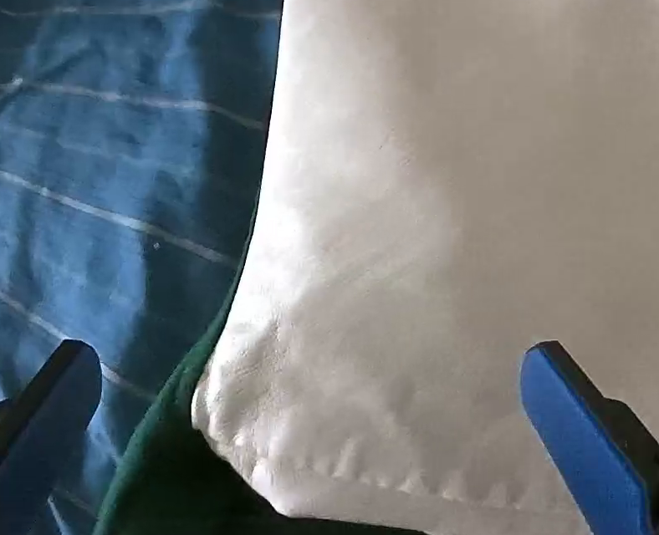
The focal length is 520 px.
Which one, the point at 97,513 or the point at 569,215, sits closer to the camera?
the point at 569,215

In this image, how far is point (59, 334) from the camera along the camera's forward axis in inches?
8.57

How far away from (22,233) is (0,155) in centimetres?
6.7

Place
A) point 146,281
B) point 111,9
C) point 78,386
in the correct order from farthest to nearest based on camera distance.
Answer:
point 111,9 → point 146,281 → point 78,386

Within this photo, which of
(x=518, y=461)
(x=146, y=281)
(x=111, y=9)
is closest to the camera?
(x=518, y=461)

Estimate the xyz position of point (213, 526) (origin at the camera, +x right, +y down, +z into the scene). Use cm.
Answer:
(-4.0, 9.5, 16.6)

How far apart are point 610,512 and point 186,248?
183mm

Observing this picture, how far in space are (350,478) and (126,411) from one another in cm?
10.9

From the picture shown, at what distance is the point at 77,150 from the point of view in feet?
0.81

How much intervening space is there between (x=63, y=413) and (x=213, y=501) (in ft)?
0.32

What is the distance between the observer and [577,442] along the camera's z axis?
85mm

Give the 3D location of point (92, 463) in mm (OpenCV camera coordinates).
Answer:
(-100, 88, 195)

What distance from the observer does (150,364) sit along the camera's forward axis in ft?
0.66

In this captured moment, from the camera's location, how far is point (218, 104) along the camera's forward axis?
0.748ft

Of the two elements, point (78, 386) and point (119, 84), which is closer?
point (78, 386)

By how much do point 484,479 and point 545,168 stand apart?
0.09 m

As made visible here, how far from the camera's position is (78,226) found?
0.762ft

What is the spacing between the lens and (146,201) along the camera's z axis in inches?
8.80

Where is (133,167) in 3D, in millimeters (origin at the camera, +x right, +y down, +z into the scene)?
(-94, -46, 232)

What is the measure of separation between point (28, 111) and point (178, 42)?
112 mm

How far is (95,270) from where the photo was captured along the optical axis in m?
0.22

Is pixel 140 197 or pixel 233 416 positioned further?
pixel 140 197

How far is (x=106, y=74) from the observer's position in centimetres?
25.6
